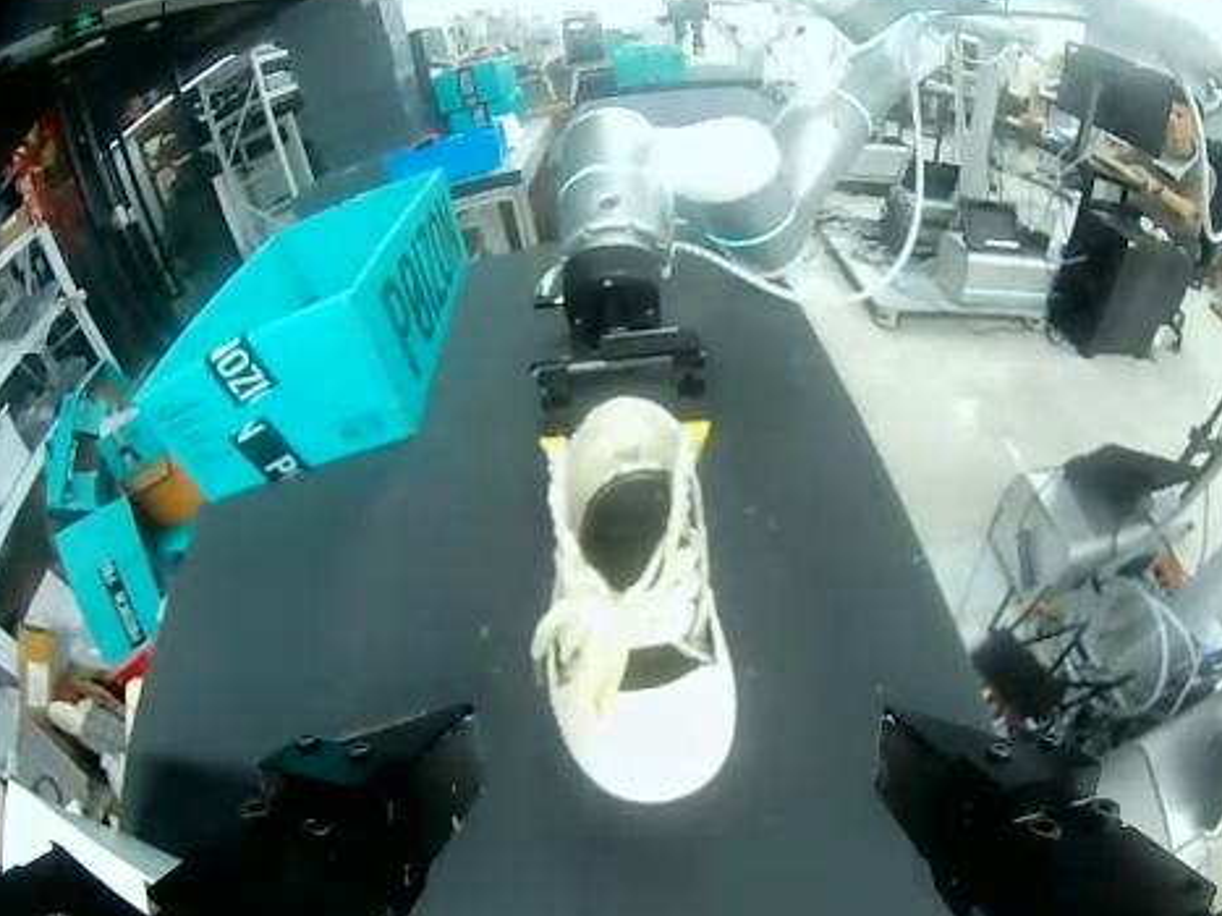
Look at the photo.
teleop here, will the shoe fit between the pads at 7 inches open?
yep
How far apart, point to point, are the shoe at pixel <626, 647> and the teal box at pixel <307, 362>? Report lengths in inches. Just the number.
14.2
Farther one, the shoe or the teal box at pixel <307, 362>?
teal box
